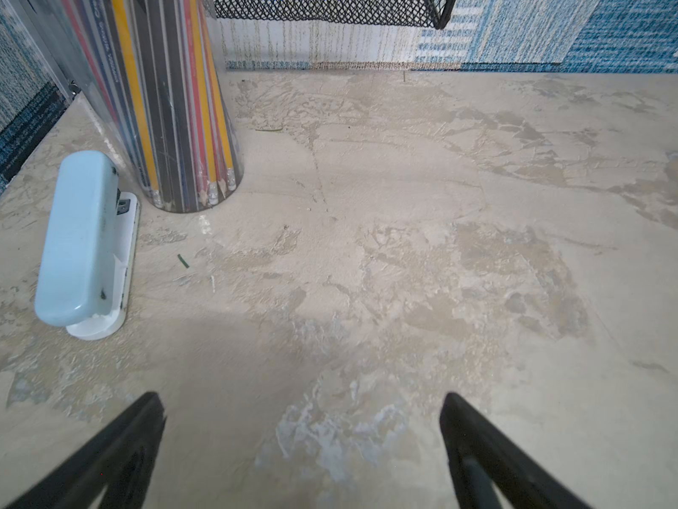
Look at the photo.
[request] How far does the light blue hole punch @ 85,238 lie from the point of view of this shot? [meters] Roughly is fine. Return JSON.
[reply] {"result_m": 0.15}
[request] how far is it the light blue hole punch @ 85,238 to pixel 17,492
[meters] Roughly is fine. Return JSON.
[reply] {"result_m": 0.11}
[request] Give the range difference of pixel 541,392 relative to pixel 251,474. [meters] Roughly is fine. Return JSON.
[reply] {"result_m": 0.04}
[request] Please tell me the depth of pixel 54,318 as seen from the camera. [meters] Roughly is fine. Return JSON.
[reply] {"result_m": 0.12}
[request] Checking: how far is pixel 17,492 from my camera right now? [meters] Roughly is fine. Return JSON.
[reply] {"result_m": 0.12}
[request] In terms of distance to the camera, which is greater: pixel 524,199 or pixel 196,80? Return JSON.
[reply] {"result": "pixel 524,199"}
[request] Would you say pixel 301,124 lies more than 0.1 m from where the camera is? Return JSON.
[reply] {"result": true}
